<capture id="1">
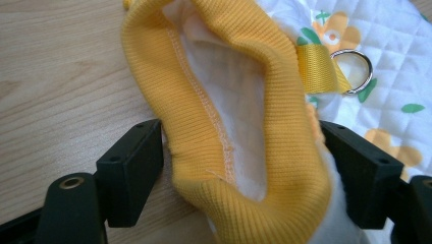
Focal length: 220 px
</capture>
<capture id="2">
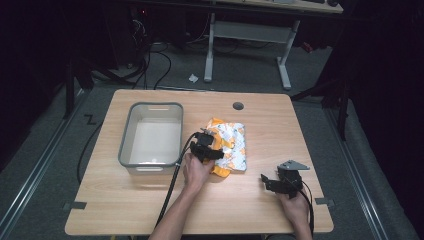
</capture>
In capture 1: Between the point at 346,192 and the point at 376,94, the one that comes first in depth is the point at 346,192.
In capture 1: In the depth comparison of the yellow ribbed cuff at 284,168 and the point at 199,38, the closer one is the yellow ribbed cuff at 284,168.
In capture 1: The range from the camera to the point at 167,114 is 84 millimeters.
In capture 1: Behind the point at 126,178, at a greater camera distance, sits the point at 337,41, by 61 millimeters.
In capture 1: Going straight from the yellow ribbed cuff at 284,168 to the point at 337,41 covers 95 millimeters.
